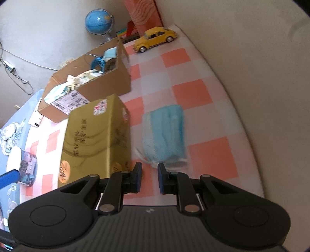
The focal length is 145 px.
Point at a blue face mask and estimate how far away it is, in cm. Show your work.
Pixel: (165, 136)
Endpoints: (141, 137), (184, 135)
Span in the image = √((184 − 141)² + (137 − 135)²) = 43 px
Actual span ≈ 5.4 cm
Distance = focal length × actual span / span in the image = 145 × 5.4 / 43 = 18.2 cm
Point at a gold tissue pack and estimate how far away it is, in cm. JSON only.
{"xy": [97, 136], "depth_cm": 16.9}
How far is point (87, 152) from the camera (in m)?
0.164
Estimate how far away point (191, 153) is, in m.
0.183
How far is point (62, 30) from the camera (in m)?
0.802
